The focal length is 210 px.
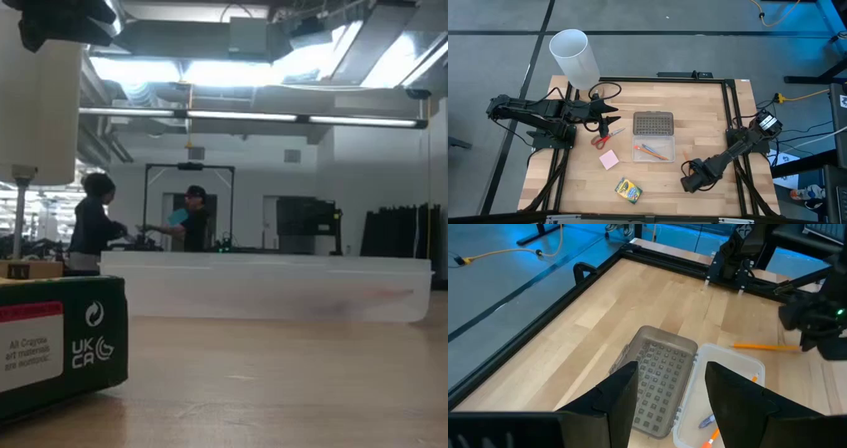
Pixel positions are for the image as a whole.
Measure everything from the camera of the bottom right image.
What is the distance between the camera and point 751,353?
49.0cm

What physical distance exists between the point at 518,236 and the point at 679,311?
320.6 cm

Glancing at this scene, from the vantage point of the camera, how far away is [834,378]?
460 millimetres

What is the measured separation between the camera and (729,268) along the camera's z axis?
635 mm

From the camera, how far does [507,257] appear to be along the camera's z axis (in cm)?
247.6

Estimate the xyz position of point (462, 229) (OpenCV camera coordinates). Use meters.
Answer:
(-2.486, -1.434, 2.884)

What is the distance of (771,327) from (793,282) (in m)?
0.176

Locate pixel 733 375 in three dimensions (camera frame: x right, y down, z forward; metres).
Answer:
(0.035, 0.016, 0.084)

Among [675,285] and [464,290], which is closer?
[675,285]

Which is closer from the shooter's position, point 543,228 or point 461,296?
point 461,296

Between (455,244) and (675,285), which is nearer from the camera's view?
(675,285)

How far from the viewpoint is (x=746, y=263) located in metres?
0.682

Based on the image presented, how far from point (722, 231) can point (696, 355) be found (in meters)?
3.197

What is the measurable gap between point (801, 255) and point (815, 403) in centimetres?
103.4

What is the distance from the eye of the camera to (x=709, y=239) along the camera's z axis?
121.23 inches

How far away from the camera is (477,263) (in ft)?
7.728

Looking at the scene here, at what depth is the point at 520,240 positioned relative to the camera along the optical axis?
272.7 cm

